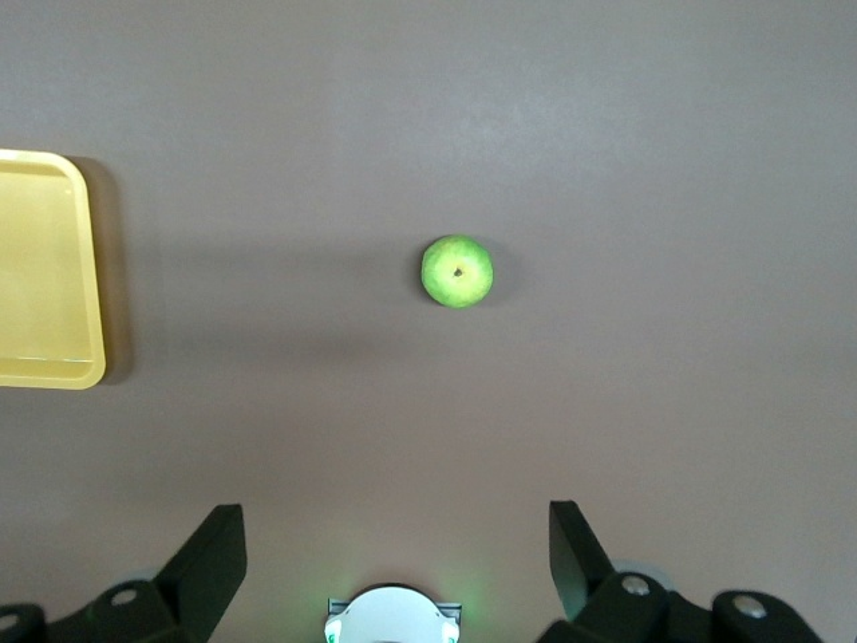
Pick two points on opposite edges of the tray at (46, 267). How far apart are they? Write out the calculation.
Physical size: about 26.3 cm
Edges: (53, 154), (53, 387)
Size in pixels = 387 - 154 = 233 px
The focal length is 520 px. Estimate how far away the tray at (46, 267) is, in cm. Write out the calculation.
Distance = focal length * physical size / size in pixels = 520 * 26.3 / 233 = 58.7 cm
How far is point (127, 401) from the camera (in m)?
0.638
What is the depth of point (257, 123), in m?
0.553
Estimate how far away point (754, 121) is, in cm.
55.9
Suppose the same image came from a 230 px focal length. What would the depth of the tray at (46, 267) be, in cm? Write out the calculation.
Distance = focal length * physical size / size in pixels = 230 * 26.3 / 233 = 26.0 cm
